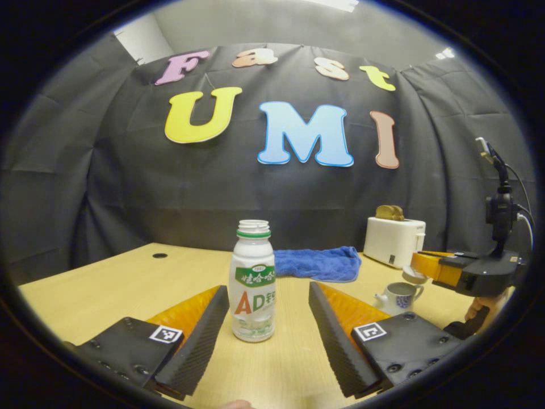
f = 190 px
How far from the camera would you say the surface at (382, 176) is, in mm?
670 mm
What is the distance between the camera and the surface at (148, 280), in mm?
360 mm
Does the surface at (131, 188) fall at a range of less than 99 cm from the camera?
yes
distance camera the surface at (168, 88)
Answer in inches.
25.6 in
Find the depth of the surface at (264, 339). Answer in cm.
20.0 cm
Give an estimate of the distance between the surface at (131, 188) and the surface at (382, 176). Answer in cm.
113.0 cm
